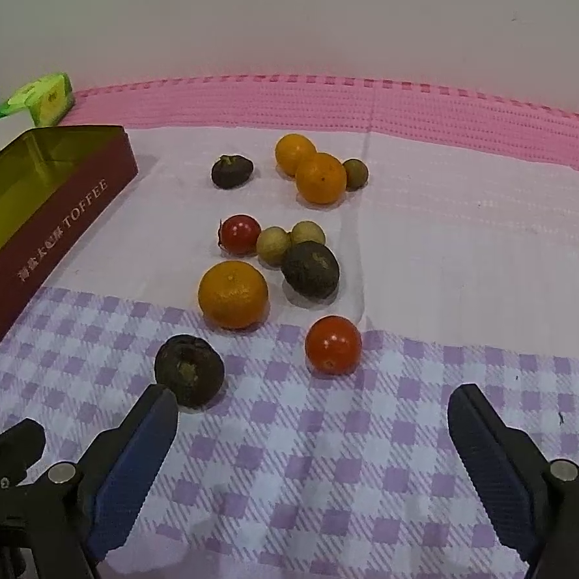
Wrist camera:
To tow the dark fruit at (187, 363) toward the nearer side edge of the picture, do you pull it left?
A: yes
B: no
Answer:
A: yes
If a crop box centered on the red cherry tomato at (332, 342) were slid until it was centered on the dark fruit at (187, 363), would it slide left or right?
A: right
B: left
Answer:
B: left
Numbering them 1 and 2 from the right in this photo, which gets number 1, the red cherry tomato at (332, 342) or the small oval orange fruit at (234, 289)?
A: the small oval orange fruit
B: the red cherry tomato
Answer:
B: the red cherry tomato
